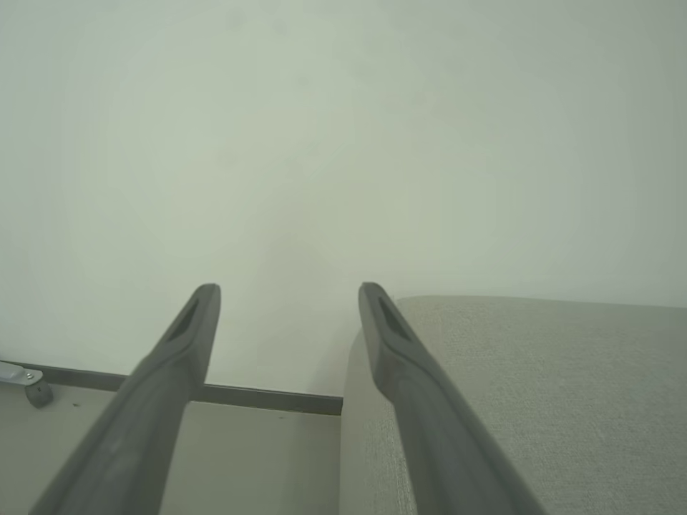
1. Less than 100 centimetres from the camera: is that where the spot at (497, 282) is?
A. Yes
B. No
A
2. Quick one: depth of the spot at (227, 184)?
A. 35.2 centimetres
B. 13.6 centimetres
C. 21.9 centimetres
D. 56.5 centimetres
D
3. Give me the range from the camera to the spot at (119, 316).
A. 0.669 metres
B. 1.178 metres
A
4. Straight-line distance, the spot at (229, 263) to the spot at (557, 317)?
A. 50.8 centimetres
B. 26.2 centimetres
A
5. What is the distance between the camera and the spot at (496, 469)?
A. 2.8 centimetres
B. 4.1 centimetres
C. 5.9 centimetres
C
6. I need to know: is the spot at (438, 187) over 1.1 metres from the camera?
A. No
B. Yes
A
